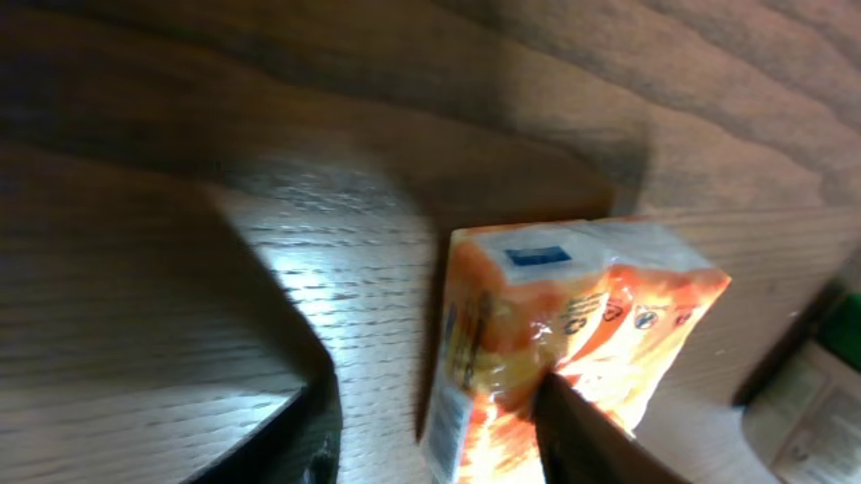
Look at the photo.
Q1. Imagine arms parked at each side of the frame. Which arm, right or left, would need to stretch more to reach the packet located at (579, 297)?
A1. Left.

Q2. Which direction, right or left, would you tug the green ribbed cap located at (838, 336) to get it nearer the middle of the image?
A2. Left.

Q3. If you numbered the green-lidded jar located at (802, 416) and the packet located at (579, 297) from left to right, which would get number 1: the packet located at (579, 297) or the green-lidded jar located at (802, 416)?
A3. The packet.

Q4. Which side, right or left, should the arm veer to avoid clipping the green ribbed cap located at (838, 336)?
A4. Left.

